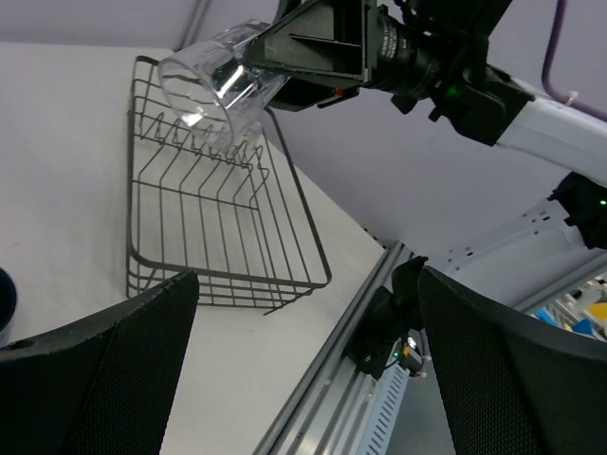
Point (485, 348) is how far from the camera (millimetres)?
91 millimetres.

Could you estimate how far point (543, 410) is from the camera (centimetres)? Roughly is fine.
7 centimetres.

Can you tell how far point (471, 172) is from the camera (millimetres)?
766 millimetres.

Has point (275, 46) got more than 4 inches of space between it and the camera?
Yes.

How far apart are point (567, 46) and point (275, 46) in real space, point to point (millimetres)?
642 millimetres.

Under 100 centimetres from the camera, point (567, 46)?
Yes.

